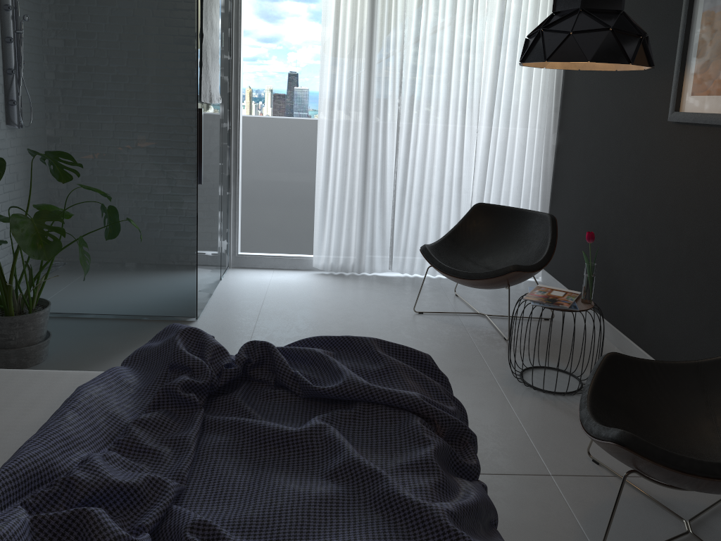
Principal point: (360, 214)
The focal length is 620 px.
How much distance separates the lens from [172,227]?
144 inches

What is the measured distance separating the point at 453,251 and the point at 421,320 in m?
0.55

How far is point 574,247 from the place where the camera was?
14.4 ft

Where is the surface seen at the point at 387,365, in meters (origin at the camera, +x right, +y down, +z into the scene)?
(0.08, 0.43, 1.80)

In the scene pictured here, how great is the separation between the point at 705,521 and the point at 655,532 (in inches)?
8.6

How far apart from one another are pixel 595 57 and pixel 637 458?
63.5 inches

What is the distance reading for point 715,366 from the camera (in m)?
2.30

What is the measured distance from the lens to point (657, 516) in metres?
2.15

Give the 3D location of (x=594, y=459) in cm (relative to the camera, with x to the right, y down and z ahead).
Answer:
(93, 97, 247)

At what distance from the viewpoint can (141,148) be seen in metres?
3.57

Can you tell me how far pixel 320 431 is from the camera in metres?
1.50

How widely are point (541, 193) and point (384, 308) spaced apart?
167cm

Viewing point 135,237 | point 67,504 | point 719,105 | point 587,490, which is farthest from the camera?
point 135,237

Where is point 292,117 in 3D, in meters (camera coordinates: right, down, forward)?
(-0.53, -0.76, 4.81)

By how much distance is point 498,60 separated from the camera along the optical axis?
4618 mm

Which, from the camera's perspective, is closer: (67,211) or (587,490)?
(587,490)

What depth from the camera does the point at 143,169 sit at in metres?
3.59

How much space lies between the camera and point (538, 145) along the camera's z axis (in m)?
4.80

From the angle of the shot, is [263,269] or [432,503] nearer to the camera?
[432,503]

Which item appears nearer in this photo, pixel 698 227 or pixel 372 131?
pixel 698 227

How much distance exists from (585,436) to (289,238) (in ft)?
9.47

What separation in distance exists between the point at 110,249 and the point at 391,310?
5.89ft

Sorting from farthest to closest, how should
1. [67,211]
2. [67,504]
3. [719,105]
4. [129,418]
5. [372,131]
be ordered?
[372,131] → [67,211] → [719,105] → [129,418] → [67,504]
